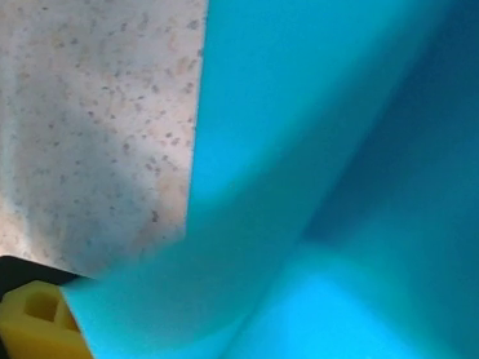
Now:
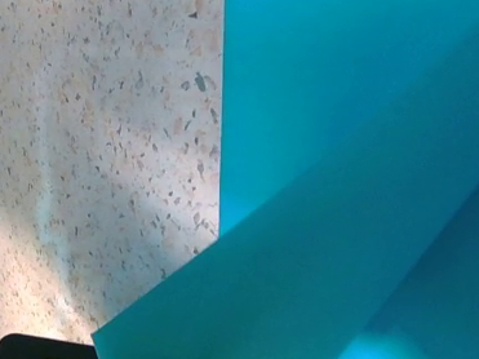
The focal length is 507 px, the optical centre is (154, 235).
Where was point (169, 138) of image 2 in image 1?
[172, 79]
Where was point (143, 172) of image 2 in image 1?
[141, 115]
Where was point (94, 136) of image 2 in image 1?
[90, 80]
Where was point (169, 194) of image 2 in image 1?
[167, 135]
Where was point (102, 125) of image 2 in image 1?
[99, 69]
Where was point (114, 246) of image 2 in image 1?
[103, 192]
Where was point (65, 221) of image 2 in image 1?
[50, 170]
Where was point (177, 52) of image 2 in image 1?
out of view
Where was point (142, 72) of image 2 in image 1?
[147, 13]
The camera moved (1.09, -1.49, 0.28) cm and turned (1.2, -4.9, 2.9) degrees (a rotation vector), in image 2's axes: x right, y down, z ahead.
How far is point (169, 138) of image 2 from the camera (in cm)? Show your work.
In image 1: (172, 79)
Lens distortion: small
Corrected for the turn = (172, 79) rotated by (-1.2, 4.9, -2.9) degrees = (208, 88)
Disparity in y = 88 − 138 = -50 px
Pixels from centre = 88 − 235 = -147 px
Depth = (focal length × move down − pixels from centre × move ahead) / disparity = (507 × (-1.49) − (-147) × 0.28) / (-50) = (-755.43 − (-41.16)) / (-50) = -714.27 / (-50) = 14.3 cm
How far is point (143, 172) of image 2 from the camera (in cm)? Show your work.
In image 1: (141, 115)
Lens distortion: small
Corrected for the turn = (141, 115) rotated by (-1.2, 4.9, -2.9) degrees = (179, 126)
Disparity in y = 126 − 172 = -46 px
Pixels from centre = 126 − 235 = -109 px
Depth = (focal length × move down − pixels from centre × move ahead) / disparity = (507 × (-1.49) − (-109) × 0.28) / (-46) = (-755.43 − (-30.52)) / (-46) = -724.91 / (-46) = 15.8 cm
